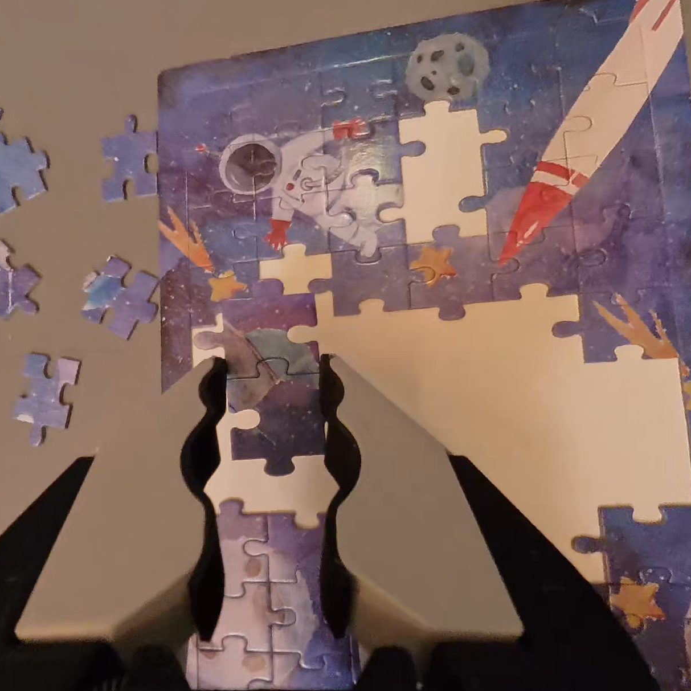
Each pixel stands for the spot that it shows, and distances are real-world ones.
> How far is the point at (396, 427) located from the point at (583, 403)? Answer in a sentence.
The point at (396, 427) and the point at (583, 403) are 4.4 inches apart.
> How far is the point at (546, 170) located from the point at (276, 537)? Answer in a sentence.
The point at (546, 170) and the point at (276, 537) are 7.2 inches apart.
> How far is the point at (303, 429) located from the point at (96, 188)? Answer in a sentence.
The point at (303, 429) and the point at (96, 188) are 6.2 inches apart.
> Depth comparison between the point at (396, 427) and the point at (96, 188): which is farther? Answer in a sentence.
Measured from the camera, the farther of the point at (396, 427) and the point at (96, 188) is the point at (96, 188).
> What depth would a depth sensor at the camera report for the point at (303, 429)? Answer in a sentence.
From the viewpoint of this photo, the point at (303, 429) is 6.0 inches away.
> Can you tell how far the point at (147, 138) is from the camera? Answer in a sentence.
The camera is separated from the point at (147, 138) by 8.6 inches.
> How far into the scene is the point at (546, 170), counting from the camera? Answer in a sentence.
From the viewpoint of this photo, the point at (546, 170) is 8.2 inches away.
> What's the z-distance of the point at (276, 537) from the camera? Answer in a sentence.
In camera coordinates, the point at (276, 537) has a depth of 6.9 inches.
